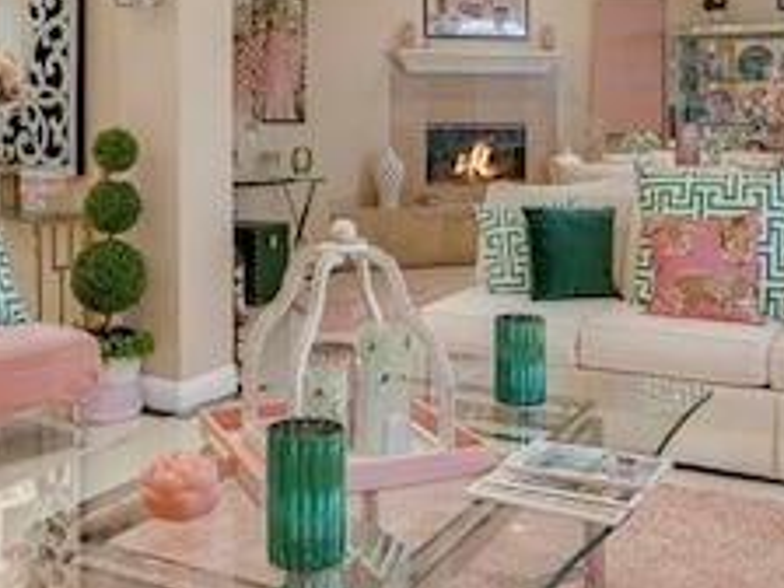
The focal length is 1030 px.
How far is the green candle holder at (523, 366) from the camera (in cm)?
252.7
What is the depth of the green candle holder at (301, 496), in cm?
165.1
